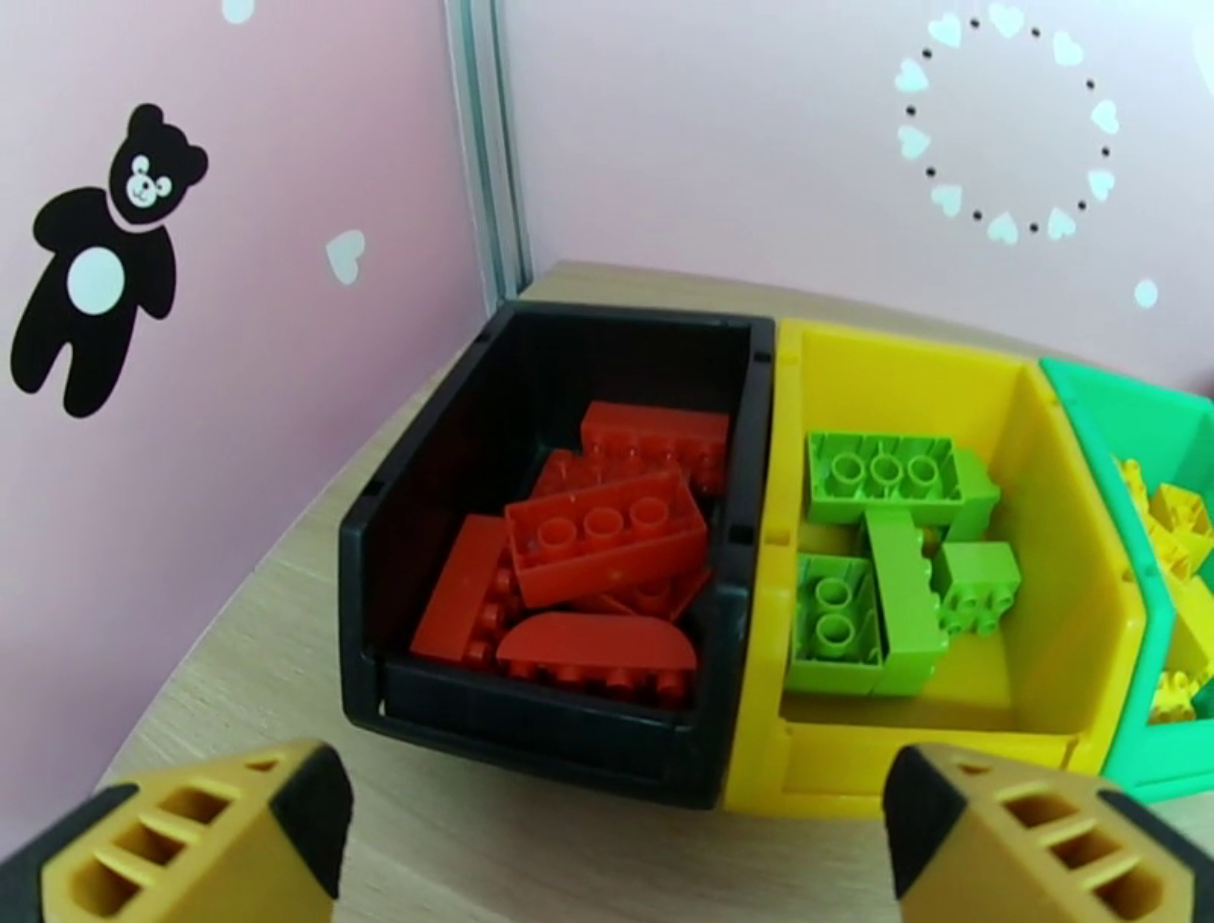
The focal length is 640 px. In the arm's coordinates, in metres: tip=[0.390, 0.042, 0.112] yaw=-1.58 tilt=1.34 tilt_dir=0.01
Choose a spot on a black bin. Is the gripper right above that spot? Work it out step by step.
Black bin: pixel (530, 727)
Going straight down, the gripper lands at: (638, 903)
Error right in the picture ≈ -0.029 m
Error up in the picture ≈ 0.046 m
Picture right, in the arm's axes = (cos(yaw), sin(yaw)) = (cos(-1.58), sin(-1.58)) = (-0.009, -1.000)
Picture up, in the arm's axes = (-sin(yaw), cos(yaw)) = (1.000, -0.009)
Move = error right × picture right + error up × picture up = -0.029 × (-0.009, -1.000) + 0.046 × (1.000, -0.009) = (0.046, 0.029) m
New position = tip + move = (0.390, 0.042) + (0.046, 0.029) = (0.436, 0.071) m
Length of the move = √(0.046² + 0.029²) = 0.054 m
Lined up (within 0.02 m)? 0.054 ≥ 0.02, so no
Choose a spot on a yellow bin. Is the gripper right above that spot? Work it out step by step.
Yellow bin: pixel (911, 375)
Going straight down, the gripper lands at: (638, 903)
Error right in the picture ≈ 0.120 m
Error up in the picture ≈ 0.172 m
Picture right, in the arm's axes = (cos(yaw), sin(yaw)) = (cos(-1.58), sin(-1.58)) = (-0.009, -1.000)
Picture up, in the arm's axes = (-sin(yaw), cos(yaw)) = (1.000, -0.009)
Move = error right × picture right + error up × picture up = 0.120 × (-0.009, -1.000) + 0.172 × (1.000, -0.009) = (0.171, -0.122) m
New position = tip + move = (0.390, 0.042) + (0.171, -0.122) = (0.561, -0.080) m
Length of the move = √(0.171² + (-0.122)²) = 0.210 m
Lined up (within 0.02 m)? 0.210 ≥ 0.02, so no
